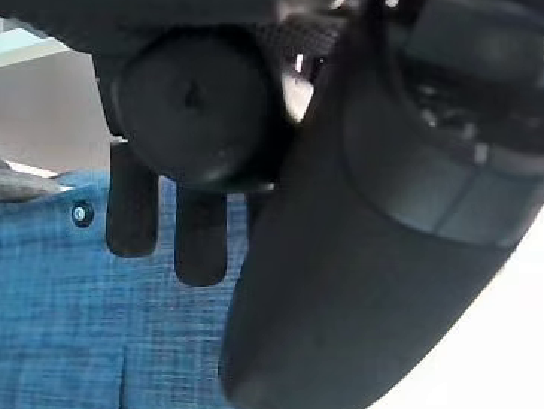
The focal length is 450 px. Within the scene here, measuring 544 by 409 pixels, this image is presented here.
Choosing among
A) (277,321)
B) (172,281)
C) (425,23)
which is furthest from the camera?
(172,281)

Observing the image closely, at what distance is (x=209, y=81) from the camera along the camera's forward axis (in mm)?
74

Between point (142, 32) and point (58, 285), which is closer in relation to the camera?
point (142, 32)

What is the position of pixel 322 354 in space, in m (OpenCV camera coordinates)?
(0.008, 0.024, 0.072)

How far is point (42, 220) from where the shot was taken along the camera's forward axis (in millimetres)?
245

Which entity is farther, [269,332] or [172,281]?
[172,281]

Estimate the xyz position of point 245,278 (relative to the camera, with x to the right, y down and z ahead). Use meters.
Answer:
(-0.005, 0.013, 0.077)

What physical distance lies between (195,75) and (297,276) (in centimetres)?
3.6

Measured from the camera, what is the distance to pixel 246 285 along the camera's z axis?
0.076 m

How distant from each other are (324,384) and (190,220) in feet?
0.246

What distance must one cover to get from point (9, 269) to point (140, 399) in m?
0.108

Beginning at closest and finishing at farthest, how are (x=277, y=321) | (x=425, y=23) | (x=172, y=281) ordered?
(x=425, y=23), (x=277, y=321), (x=172, y=281)

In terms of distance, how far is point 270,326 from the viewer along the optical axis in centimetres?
7.3

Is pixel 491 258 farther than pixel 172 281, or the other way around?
pixel 172 281

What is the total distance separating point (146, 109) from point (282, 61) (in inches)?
0.98

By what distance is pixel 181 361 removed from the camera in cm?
21.8

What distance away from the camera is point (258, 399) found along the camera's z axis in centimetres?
8.2

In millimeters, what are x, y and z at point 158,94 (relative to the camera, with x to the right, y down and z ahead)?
(-19, -18, 75)

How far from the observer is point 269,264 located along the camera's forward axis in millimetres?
70

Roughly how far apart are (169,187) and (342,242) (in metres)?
0.152

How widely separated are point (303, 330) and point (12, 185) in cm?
21.3

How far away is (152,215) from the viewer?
0.460ft

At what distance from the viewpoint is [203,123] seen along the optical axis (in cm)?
7.7
